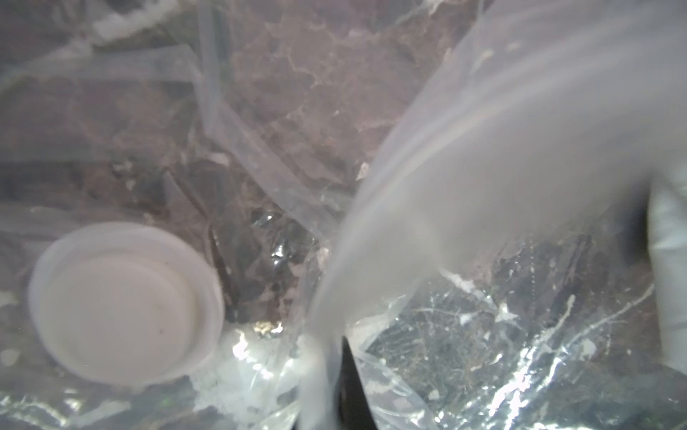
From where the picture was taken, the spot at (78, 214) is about 7.4 cm away.
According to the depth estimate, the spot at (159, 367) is 9.1 cm from the camera.
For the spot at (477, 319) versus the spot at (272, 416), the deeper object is the spot at (477, 319).
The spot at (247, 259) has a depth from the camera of 9.1 cm.
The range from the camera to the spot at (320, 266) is 10.3 cm.
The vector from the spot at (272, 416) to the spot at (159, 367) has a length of 5.5 cm.
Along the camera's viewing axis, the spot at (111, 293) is 7.9 cm out.
